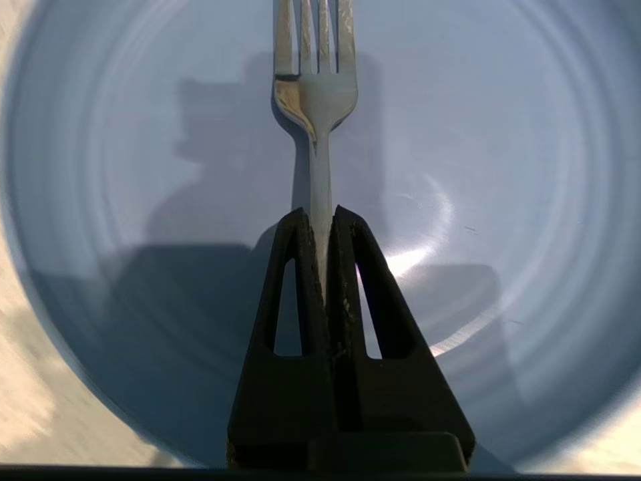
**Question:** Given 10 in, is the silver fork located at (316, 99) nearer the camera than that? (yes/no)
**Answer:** yes

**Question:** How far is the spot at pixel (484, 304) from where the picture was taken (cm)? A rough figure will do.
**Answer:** 13 cm

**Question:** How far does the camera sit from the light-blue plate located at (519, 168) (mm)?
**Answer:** 137 mm

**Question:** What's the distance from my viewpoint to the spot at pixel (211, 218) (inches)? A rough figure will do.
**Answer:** 5 in

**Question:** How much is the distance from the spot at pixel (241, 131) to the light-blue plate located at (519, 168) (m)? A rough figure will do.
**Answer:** 0.09 m

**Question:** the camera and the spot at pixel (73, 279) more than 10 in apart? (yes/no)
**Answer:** no

